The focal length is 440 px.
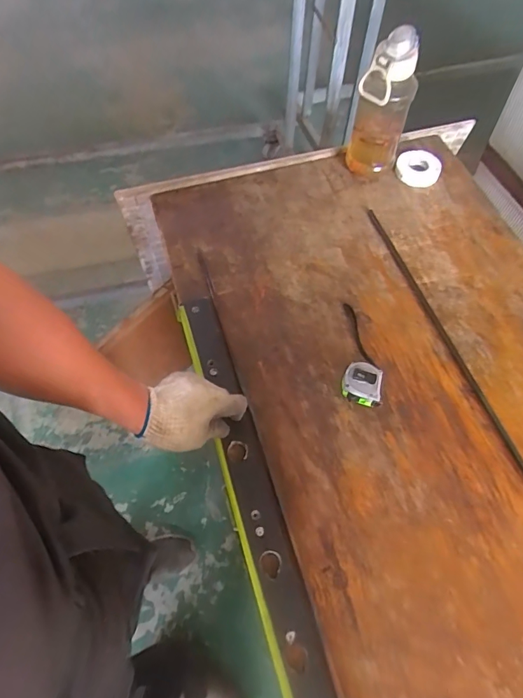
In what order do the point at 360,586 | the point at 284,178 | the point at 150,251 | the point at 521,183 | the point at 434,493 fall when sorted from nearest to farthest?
the point at 360,586 → the point at 434,493 → the point at 284,178 → the point at 150,251 → the point at 521,183

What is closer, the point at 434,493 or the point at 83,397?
the point at 83,397

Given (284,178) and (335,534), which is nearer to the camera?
(335,534)

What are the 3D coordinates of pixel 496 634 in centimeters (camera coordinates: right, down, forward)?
(27.9, 33.8, 52.2)

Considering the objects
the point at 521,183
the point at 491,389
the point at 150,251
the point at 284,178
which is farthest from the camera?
the point at 521,183

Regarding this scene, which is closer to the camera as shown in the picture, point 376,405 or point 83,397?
point 83,397

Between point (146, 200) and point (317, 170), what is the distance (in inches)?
13.94

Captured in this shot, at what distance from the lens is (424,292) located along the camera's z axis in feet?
2.511

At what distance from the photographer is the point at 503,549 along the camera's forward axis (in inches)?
22.41

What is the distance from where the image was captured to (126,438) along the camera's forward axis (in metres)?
1.430

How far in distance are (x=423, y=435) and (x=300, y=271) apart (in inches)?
13.37

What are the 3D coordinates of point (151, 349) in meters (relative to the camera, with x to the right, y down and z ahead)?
(-0.277, 0.002, 1.113)

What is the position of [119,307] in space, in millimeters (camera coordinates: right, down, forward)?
(-502, -145, 1553)

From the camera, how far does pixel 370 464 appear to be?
2.038 ft

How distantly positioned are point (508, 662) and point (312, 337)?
0.477 metres

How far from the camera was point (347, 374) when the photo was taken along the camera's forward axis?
66.4 centimetres

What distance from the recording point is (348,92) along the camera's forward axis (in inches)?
71.28

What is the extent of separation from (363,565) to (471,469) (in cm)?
20.5

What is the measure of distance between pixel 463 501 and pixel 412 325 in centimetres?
27.6

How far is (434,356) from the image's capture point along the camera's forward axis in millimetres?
697

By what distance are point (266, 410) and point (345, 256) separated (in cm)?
32.2

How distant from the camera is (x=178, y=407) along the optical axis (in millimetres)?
552

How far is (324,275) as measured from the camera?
2.549ft
